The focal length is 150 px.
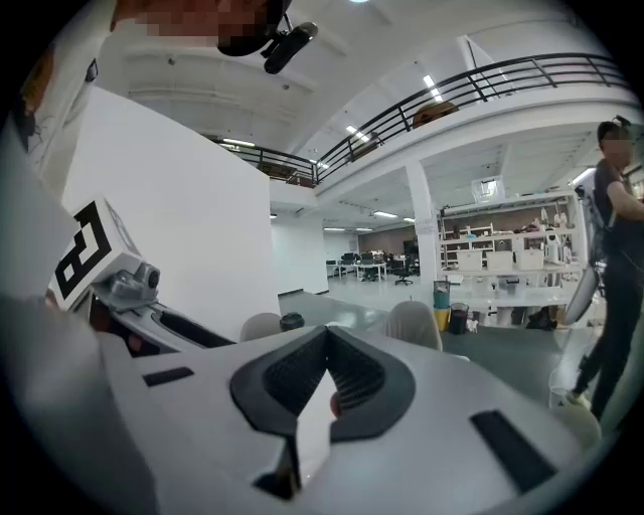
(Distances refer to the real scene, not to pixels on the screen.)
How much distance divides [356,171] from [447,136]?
160.4cm

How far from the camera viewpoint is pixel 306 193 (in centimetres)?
363.5

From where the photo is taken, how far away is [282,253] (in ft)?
14.02

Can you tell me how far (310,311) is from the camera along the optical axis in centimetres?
299.5

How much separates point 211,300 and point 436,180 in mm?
3946

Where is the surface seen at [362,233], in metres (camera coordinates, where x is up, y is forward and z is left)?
(0.775, 5.833, -1.448)

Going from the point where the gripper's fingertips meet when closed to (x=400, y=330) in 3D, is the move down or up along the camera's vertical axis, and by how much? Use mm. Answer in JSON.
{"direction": "down", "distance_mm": 434}

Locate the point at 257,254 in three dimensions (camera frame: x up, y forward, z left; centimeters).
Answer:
(-1.3, 128.0, 61.3)

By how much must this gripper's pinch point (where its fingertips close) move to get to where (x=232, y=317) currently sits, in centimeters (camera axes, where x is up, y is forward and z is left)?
(-41.6, 85.5, 67.4)

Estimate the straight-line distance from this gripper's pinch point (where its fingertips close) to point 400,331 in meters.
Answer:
0.98

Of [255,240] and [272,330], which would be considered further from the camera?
[255,240]

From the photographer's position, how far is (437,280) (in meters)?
1.76

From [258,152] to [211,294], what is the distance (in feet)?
11.74

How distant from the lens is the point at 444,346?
1235 millimetres

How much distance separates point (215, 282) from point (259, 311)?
18.63 inches

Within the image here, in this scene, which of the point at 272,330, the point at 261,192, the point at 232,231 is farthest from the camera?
the point at 261,192

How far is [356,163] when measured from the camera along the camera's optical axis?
2544 millimetres

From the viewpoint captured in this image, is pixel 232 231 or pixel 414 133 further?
pixel 414 133

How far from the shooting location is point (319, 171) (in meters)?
3.87

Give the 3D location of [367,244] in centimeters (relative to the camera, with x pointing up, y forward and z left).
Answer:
(33.3, 571.4, -161.4)

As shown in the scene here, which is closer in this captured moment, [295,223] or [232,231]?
[232,231]

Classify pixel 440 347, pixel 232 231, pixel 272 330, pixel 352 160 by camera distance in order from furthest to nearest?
pixel 352 160
pixel 232 231
pixel 272 330
pixel 440 347

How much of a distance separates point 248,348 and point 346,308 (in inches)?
128.11

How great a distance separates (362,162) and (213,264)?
2.69m

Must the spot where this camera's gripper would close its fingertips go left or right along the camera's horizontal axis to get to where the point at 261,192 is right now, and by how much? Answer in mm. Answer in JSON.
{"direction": "left", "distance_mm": 645}

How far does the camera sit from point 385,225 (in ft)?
18.53

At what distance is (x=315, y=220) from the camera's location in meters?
4.92
